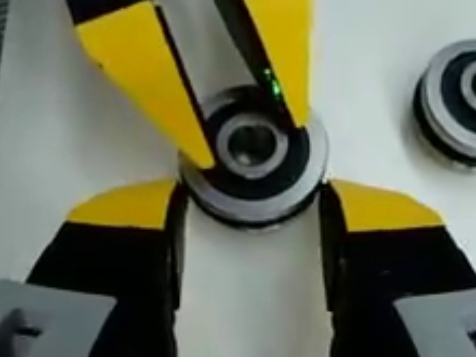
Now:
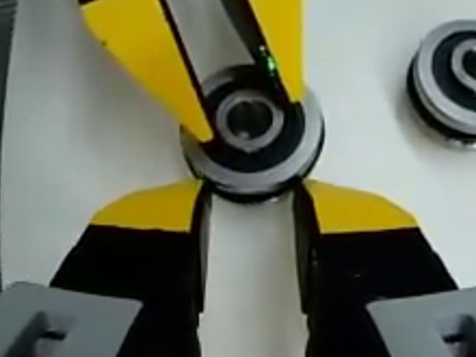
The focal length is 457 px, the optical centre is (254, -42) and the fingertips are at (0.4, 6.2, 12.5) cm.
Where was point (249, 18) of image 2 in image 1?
[253, 38]
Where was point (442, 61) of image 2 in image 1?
[451, 83]
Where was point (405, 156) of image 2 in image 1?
[411, 177]
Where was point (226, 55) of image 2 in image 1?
[227, 76]
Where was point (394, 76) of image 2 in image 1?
[401, 98]
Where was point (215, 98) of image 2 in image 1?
[216, 122]
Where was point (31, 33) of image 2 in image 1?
[22, 47]
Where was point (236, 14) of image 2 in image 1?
[240, 33]
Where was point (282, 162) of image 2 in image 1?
[286, 190]
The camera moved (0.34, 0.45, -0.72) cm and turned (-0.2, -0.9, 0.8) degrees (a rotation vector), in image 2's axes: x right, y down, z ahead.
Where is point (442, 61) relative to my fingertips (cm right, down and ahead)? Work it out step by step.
Same point in image 1: (451, 83)
Lens distortion: too large to triangulate
Depth ≈ 13.6 cm
Right of the camera ≈ 6.1 cm
Down from the camera ≈ 3.3 cm
From the fingertips = (right, down, depth) - fingertips = (6.1, 3.3, 13.6) - (0.4, 6.2, 12.5) = (5.7, -2.9, 1.1) cm
Between the fingers? no
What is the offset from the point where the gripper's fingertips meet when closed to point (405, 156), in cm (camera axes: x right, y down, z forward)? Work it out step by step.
Same point in image 1: (411, 177)
Lens distortion: too large to triangulate
Depth ≈ 13.1 cm
Right of the camera ≈ 4.9 cm
Down from the camera ≈ 6.4 cm
From the fingertips = (right, down, depth) - fingertips = (4.9, 6.4, 13.1) - (0.4, 6.2, 12.5) = (4.5, 0.2, 0.6) cm
Between the fingers? maybe
